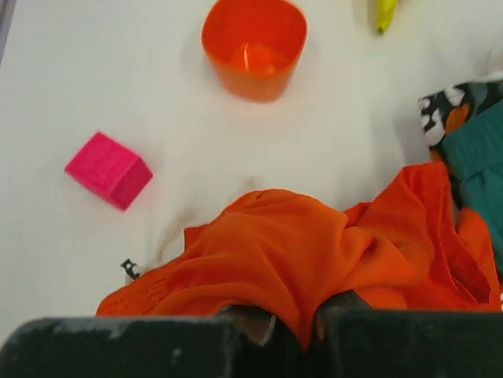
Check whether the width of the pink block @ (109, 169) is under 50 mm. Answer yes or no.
no
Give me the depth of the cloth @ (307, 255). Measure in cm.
~11.2 cm
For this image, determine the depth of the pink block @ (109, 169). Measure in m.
~0.378 m
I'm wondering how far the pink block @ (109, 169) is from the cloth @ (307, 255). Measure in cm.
~33.4 cm
